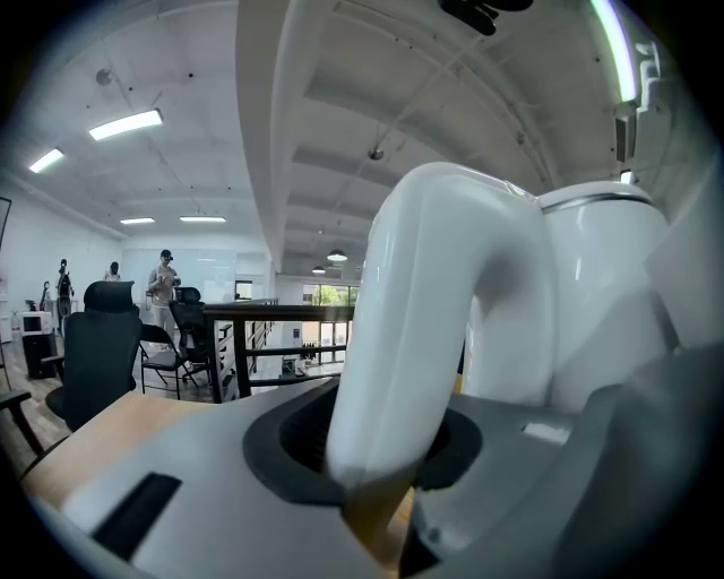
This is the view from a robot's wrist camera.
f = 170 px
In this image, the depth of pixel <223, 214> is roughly thirteen feet.
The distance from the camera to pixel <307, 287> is twenty feet.
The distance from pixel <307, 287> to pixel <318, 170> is thirteen feet.
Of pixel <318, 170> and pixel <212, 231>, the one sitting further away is pixel <212, 231>.
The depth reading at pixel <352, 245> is twenty feet.
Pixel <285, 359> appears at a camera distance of twenty-one feet.
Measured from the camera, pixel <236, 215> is thirteen feet away.
